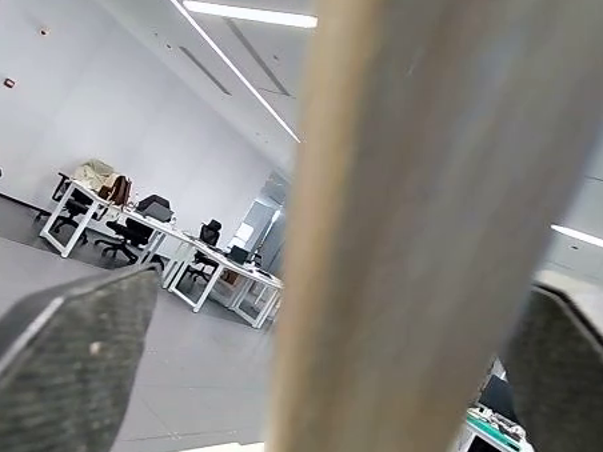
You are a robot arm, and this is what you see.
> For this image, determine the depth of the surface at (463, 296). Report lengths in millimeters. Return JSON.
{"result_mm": 47}
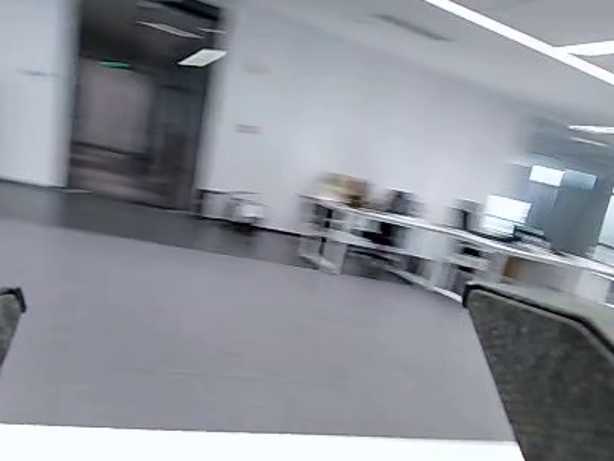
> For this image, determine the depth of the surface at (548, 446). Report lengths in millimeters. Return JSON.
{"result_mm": 70}
